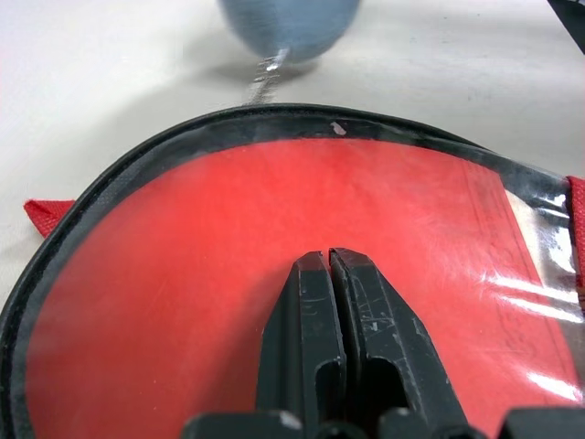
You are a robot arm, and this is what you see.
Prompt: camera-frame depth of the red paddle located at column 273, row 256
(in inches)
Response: 4.4

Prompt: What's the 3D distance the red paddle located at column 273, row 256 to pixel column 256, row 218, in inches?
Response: 0.6

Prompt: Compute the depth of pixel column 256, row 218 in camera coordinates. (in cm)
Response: 12.0

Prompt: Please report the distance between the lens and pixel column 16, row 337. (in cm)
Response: 9.4

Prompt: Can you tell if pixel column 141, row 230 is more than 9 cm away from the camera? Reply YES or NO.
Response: YES

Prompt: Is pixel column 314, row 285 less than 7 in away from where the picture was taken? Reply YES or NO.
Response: YES

